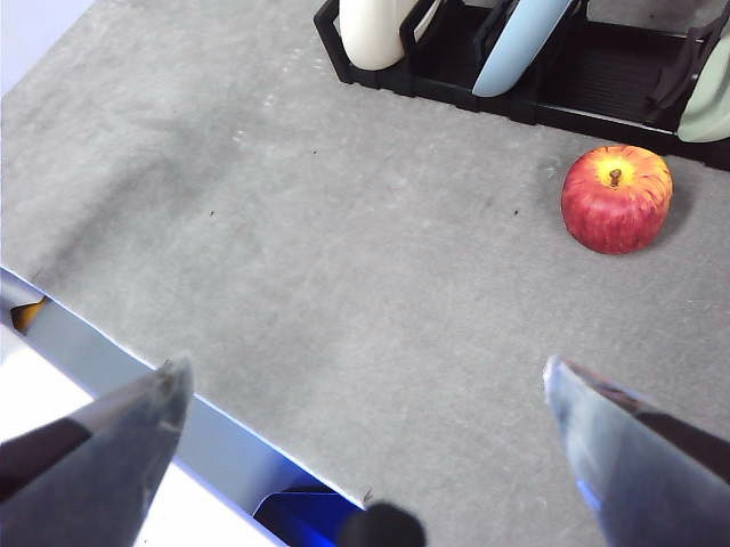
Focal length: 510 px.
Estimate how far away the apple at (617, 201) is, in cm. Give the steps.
Actual size ≈ 7.4 cm
Opposite edges: (617, 146), (617, 253)
Size in pixels = 253 - 146 = 107 px
Distance from the camera = focal length * actual size / size in pixels = 510 * 7.4 / 107 = 35.3 cm
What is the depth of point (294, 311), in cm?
44.0
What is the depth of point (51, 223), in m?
0.590
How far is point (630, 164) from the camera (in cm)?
34.4
